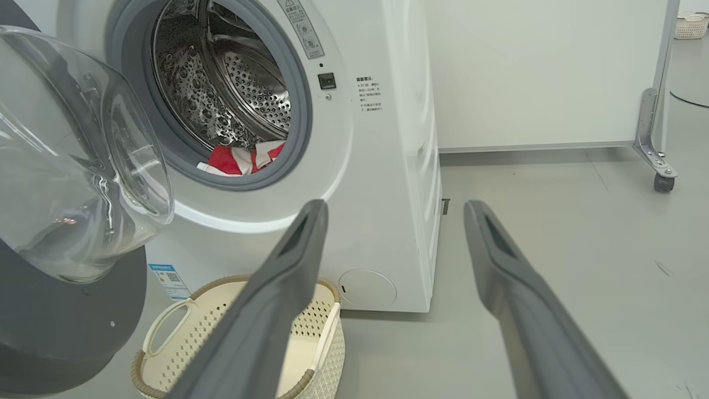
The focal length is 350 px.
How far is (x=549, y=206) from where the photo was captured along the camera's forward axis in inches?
36.57

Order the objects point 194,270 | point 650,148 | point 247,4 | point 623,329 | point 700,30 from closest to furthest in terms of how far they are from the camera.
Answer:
point 247,4 → point 623,329 → point 194,270 → point 650,148 → point 700,30

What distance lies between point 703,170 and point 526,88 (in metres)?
0.577

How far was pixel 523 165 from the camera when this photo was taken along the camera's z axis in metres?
1.152

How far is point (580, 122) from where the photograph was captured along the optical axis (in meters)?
0.989

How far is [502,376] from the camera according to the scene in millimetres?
559

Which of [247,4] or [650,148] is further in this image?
[650,148]

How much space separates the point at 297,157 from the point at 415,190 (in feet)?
0.633

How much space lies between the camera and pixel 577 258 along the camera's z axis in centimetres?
74.9

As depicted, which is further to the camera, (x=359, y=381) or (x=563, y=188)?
(x=563, y=188)

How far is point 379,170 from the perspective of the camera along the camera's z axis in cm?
51.8

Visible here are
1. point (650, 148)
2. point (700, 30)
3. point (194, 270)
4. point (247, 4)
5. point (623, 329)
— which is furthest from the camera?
point (700, 30)

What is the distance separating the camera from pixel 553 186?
101.2cm

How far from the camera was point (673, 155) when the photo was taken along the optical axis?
1.023 metres

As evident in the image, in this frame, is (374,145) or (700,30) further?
(700,30)

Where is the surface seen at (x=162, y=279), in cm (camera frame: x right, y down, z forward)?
(-41.9, 17.4, 79.5)

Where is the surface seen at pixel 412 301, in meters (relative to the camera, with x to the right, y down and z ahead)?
(0.110, 0.193, 0.661)

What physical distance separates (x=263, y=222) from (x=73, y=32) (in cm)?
40.3

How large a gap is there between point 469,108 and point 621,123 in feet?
1.443

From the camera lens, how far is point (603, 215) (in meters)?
0.853

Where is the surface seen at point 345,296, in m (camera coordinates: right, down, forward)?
(-0.017, 0.190, 0.693)

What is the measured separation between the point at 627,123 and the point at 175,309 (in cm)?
121.9

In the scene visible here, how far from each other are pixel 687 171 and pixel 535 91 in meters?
0.511
